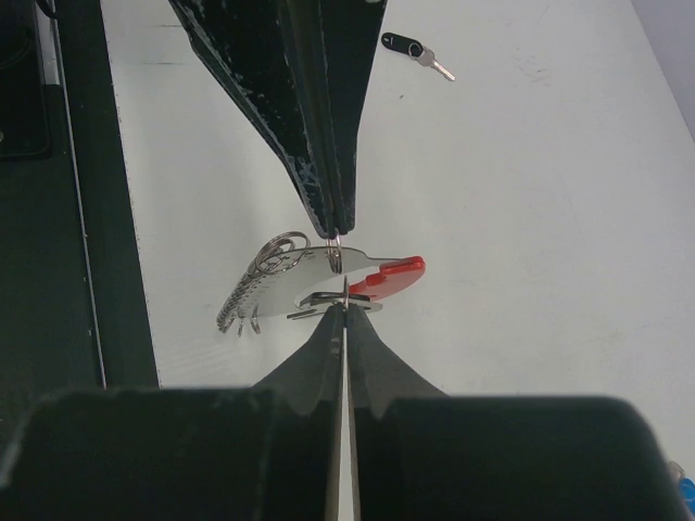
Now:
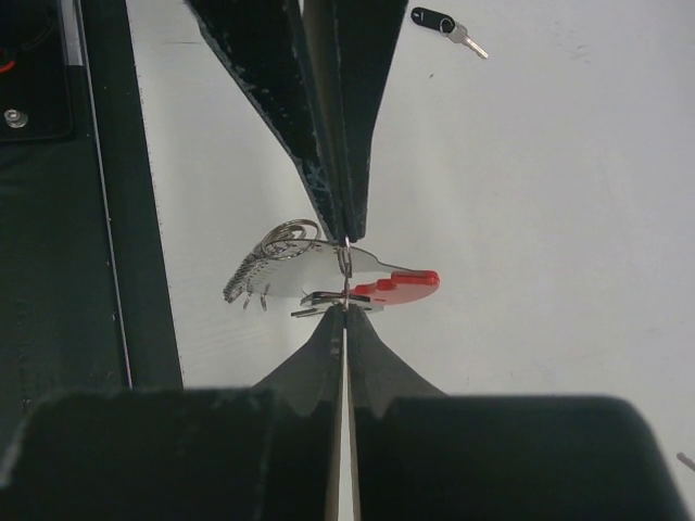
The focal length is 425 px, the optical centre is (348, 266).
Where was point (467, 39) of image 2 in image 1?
[434, 62]
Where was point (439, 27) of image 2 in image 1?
[408, 51]
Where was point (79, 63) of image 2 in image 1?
[56, 82]
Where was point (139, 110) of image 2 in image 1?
[117, 128]
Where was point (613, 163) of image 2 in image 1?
[573, 178]
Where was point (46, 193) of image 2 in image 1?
[20, 210]
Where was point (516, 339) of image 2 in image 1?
[489, 346]
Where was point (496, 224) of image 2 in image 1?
[467, 236]
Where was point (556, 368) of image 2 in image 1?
[528, 374]
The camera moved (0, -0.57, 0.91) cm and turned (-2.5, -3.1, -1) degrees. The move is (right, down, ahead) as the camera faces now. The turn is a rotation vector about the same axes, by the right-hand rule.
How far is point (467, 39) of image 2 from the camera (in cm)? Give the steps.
Match in image 1: (434, 62)
Lens distortion: small
With the camera's turn undone = (434, 62) rotated by (2.5, 3.1, 1) degrees = (464, 38)
Shift in x = 464 - 467 = -3 px, too small to triangulate
Depth by eye ~ 44.1 cm
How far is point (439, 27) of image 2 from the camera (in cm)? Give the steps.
Match in image 1: (408, 51)
Lens distortion: small
With the camera's turn undone = (408, 51) rotated by (2.5, 3.1, 1) degrees = (437, 26)
Shift in x = 437 - 439 = -2 px, too small to triangulate
Depth by eye ~ 43.2 cm
